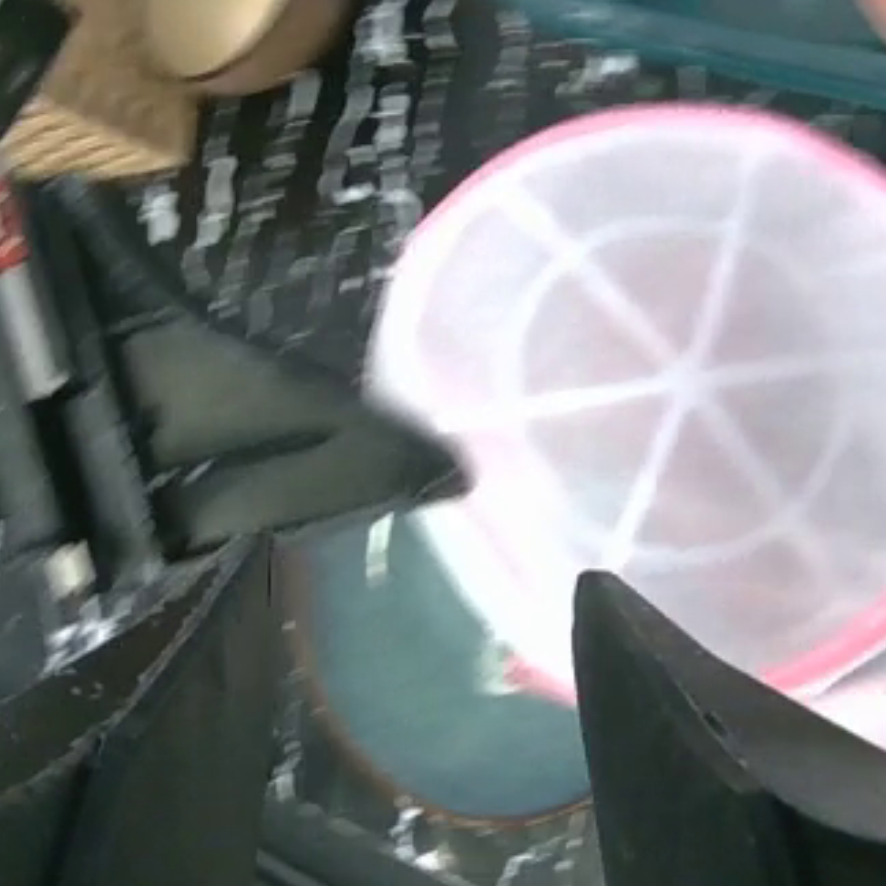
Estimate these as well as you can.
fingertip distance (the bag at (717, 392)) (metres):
0.14
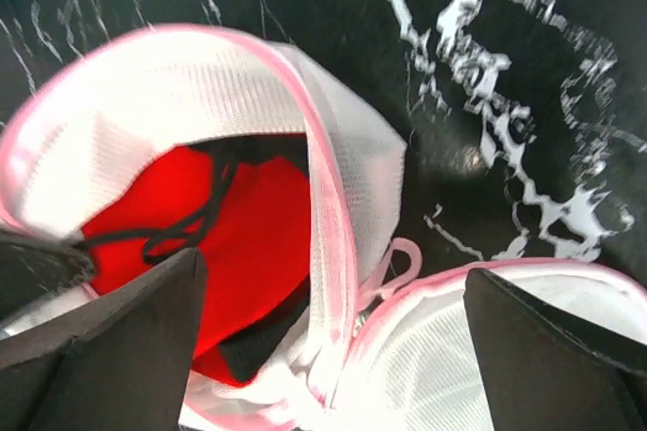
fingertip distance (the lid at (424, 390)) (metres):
0.09
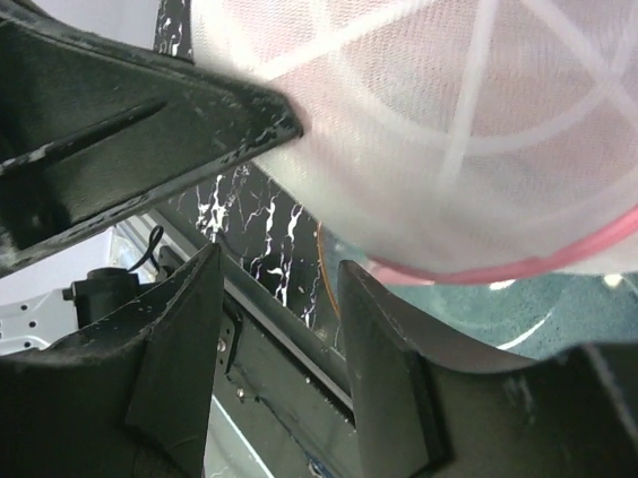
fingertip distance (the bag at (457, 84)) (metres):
0.08
